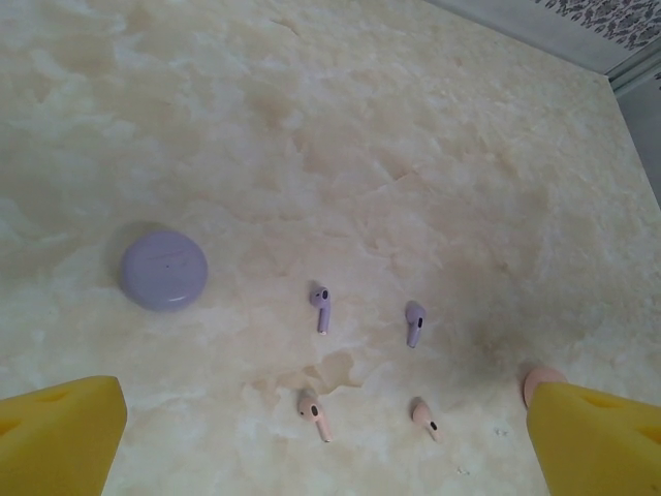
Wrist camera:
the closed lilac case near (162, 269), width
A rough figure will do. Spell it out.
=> Forty-eight millimetres
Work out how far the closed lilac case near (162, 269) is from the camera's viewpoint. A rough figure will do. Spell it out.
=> Two hundred thirty-five millimetres
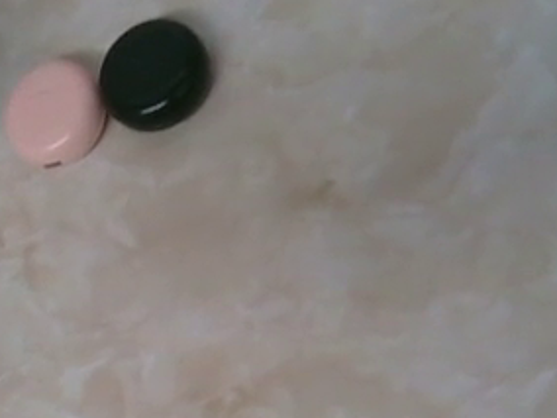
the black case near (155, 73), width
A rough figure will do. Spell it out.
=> Forty-eight millimetres
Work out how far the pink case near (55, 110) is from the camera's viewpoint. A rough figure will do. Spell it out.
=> Three hundred thirty-five millimetres
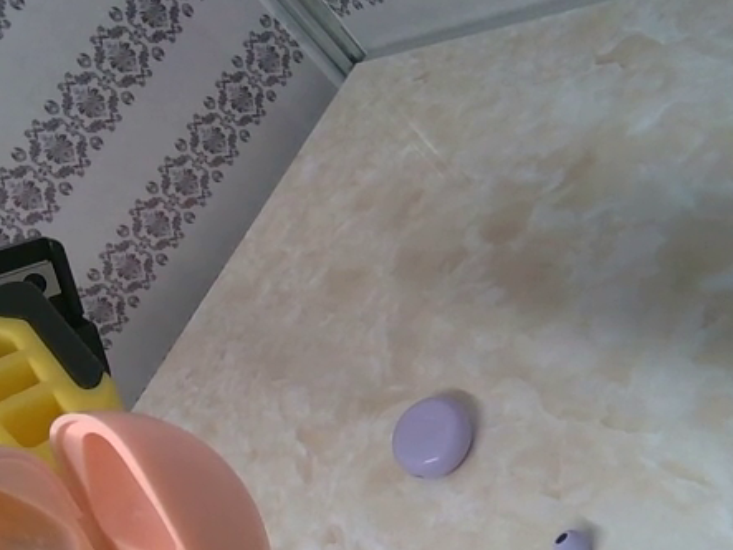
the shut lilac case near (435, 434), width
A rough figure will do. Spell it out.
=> Fifty millimetres
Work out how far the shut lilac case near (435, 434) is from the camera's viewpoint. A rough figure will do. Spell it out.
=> Three hundred seventy-four millimetres
